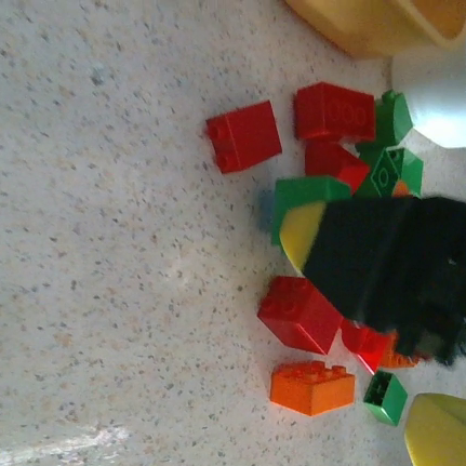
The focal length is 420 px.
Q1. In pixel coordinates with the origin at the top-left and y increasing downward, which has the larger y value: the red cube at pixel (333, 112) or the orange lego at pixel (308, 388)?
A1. the orange lego

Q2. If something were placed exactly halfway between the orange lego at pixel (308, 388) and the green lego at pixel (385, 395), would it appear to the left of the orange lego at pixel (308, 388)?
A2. no

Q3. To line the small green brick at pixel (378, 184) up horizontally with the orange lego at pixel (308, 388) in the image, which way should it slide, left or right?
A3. left

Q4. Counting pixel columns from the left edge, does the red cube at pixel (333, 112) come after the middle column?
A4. yes

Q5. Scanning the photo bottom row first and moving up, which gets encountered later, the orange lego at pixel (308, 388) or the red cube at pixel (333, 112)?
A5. the red cube

